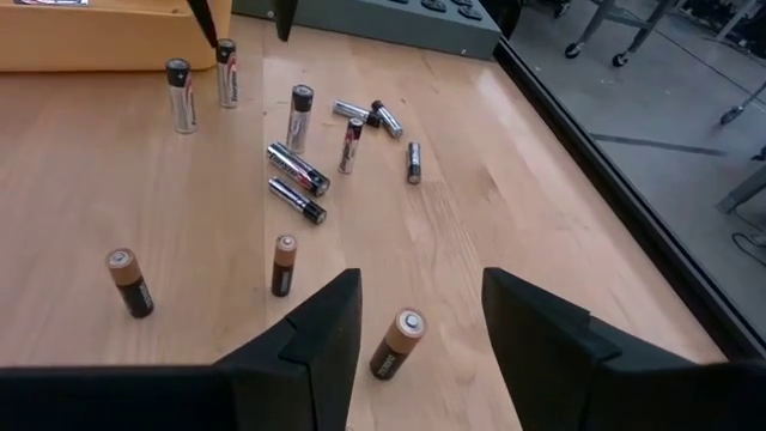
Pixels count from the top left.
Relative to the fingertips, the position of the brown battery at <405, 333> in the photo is lower.
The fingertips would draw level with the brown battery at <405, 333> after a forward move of 37 mm.
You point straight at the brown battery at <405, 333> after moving 2 mm left and 45 mm down.
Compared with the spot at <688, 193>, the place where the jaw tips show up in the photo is lower.
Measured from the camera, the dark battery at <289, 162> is 264 mm away.
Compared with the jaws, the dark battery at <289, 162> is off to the left.
